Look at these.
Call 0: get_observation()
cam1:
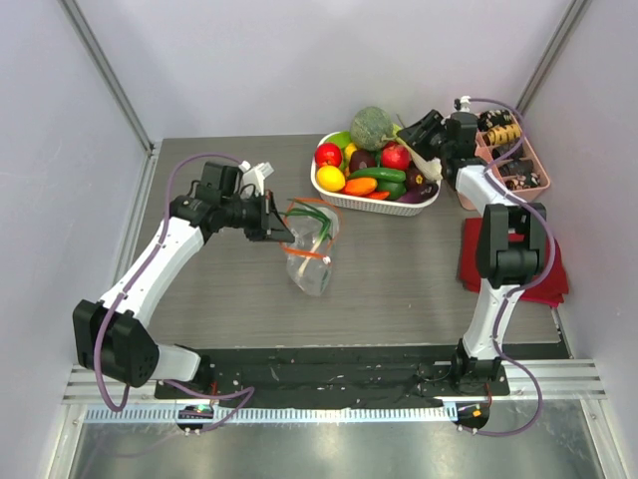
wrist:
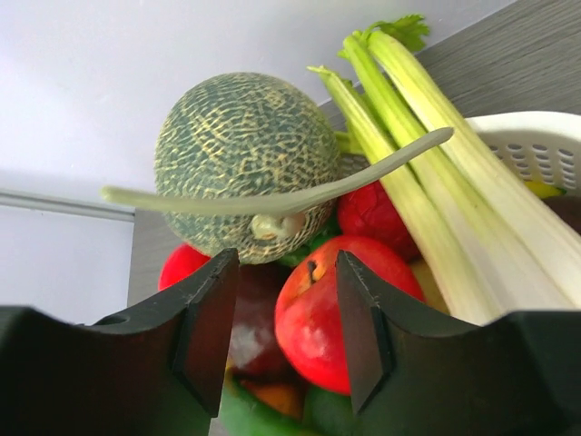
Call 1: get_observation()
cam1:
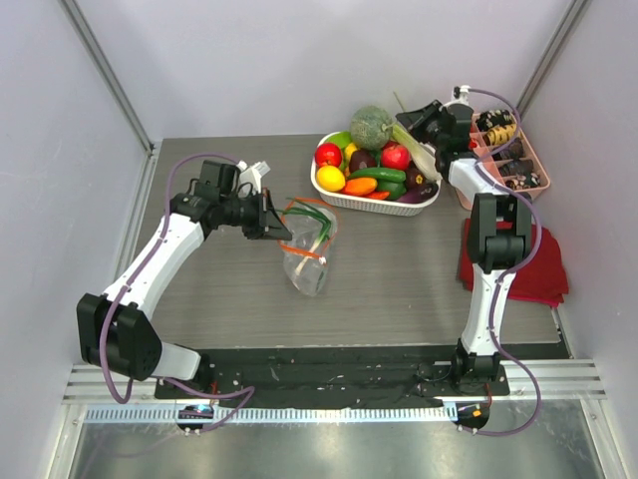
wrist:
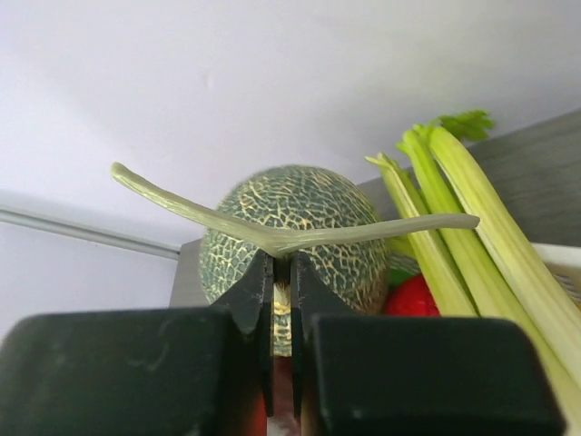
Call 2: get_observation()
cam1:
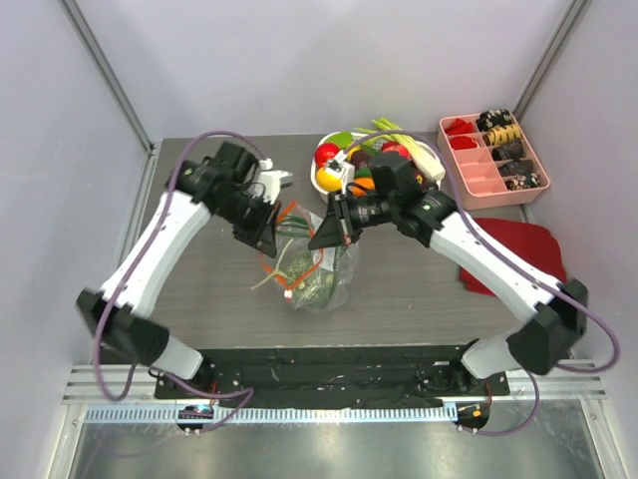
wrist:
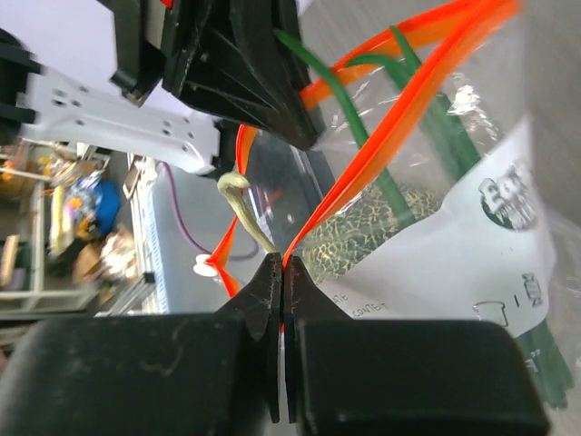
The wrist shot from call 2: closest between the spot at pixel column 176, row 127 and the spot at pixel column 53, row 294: The spot at pixel column 176, row 127
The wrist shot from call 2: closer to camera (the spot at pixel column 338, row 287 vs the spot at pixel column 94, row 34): The spot at pixel column 338, row 287
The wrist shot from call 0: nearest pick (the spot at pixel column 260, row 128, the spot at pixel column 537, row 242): The spot at pixel column 537, row 242
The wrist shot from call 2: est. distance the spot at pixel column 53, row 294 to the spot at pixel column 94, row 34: 282.0cm
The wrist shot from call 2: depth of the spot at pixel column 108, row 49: 62.7cm
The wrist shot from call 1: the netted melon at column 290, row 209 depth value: 18.1cm
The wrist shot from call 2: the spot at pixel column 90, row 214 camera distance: 283.8cm
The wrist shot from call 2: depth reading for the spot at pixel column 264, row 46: 13.5cm
